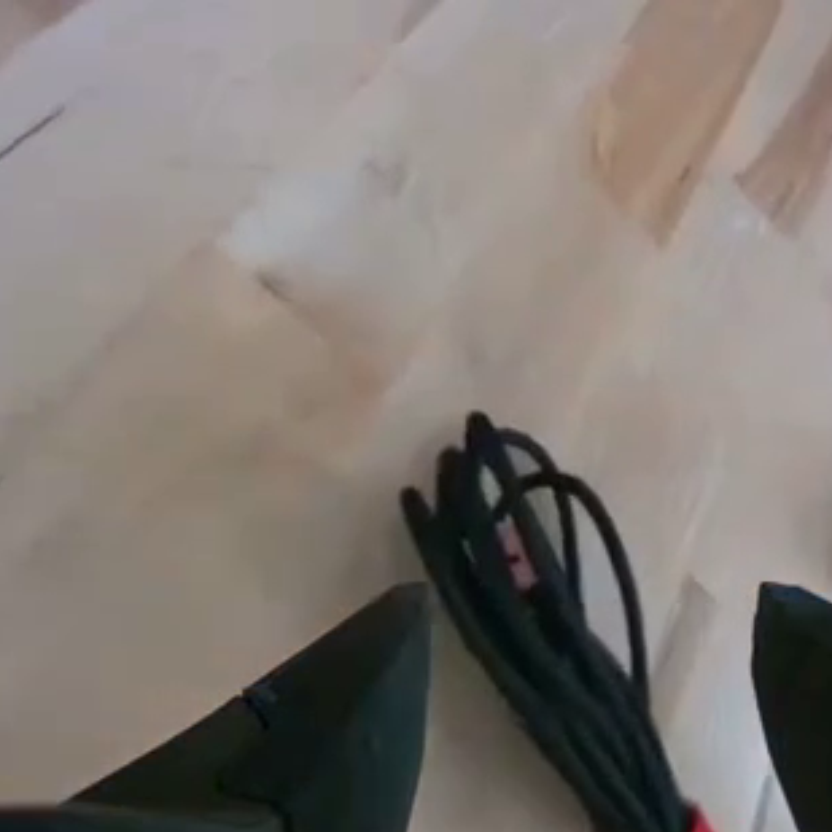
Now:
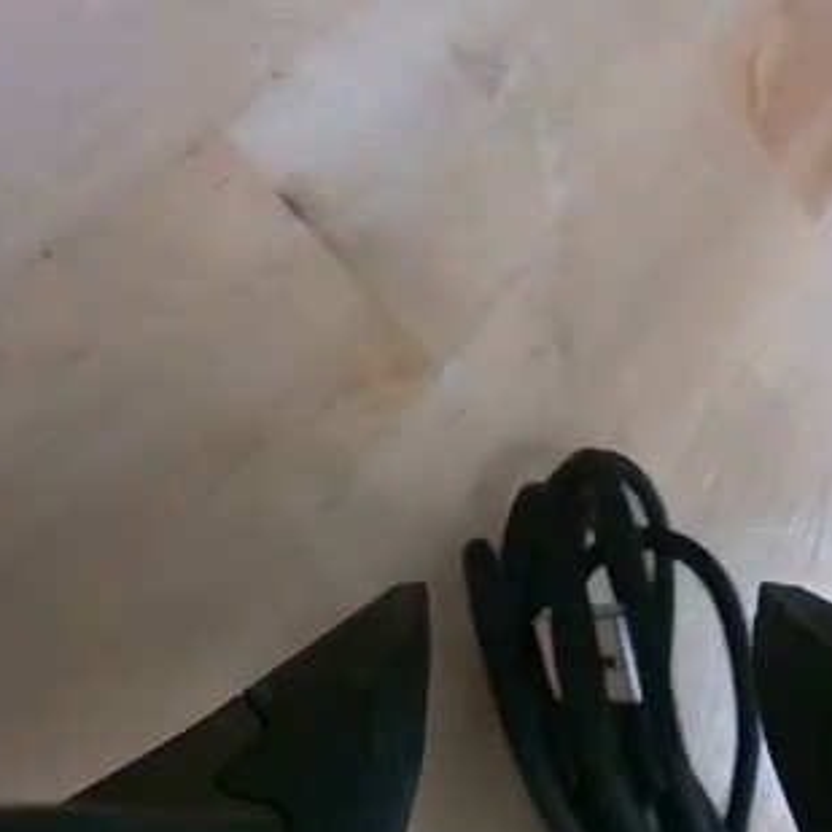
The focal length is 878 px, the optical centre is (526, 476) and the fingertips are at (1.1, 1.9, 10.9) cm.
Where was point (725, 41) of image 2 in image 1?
[572, 129]
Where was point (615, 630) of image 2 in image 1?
[514, 536]
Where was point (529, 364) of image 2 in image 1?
[449, 381]
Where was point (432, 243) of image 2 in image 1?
[372, 302]
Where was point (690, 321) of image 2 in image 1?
[570, 338]
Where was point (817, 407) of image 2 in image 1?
[686, 395]
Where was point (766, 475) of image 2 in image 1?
[649, 449]
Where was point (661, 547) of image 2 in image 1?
[555, 485]
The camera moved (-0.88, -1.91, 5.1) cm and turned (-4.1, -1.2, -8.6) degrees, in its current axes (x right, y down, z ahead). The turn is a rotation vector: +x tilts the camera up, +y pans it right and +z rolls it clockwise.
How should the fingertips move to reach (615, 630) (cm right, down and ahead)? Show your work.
Same point in image 1: (514, 536)
Lens distortion: small
Corrected for the turn = (514, 536) rotated by (4.1, 1.2, 8.6) degrees = (528, 472)
Parallax in y = 472 - 630 = -158 px
Pixels from centre = 472 - 476 = -4 px
Depth = (focal length * move down - pixels from centre * move ahead) / parallax = (878 * (-1.91) - (-4) * 5.1) / (-158) = (-1676.98 - (-20.4)) / (-158) = -1656.58 / (-158) = 10.5 cm
Right of the camera = (x - centre x) * depth / focal length = (615 - 526) * 10.5 / 878 = 1.1 cm
Down from the camera = (y - centre y) * depth / focal length = (630 - 476) * 10.5 / 878 = 1.8 cm
From the fingertips = (right, down, depth) - fingertips = (1.1, 1.8, 10.5) - (1.1, 1.9, 10.9) = (0.0, -0.1, -0.4) cm
Would the fingertips close on that exact spot? yes
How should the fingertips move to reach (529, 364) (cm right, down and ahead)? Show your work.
Same point in image 1: (449, 381)
Lens distortion: small
Corrected for the turn = (449, 381) rotated by (4.1, 1.2, 8.6) degrees = (487, 308)
Parallax in y = 308 - 364 = -56 px
Pixels from centre = 308 - 476 = -168 px
Depth = (focal length * move down - pixels from centre * move ahead) / parallax = (878 * (-1.91) - (-168) * 5.1) / (-56) = (-1676.98 - (-856.8)) / (-56) = -820.18 / (-56) = 14.6 cm
Right of the camera = (x - centre x) * depth / focal length = (529 - 526) * 14.6 / 878 = 0.0 cm
Down from the camera = (y - centre y) * depth / focal length = (364 - 476) * 14.6 / 878 = -1.9 cm
From the fingertips = (right, down, depth) - fingertips = (0.0, -1.9, 14.6) - (1.1, 1.9, 10.9) = (-1.1, -3.8, 3.7) cm
Would the fingertips close on that exact spot? no
